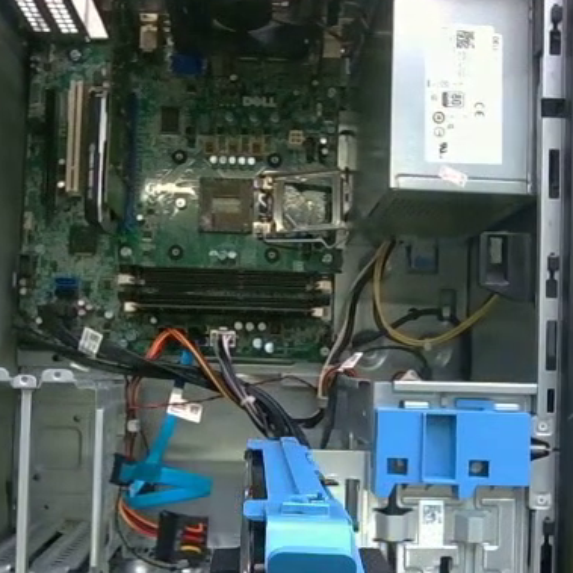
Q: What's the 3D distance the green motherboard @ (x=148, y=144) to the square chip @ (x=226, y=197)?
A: 0.074m
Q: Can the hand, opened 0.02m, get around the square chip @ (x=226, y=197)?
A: no
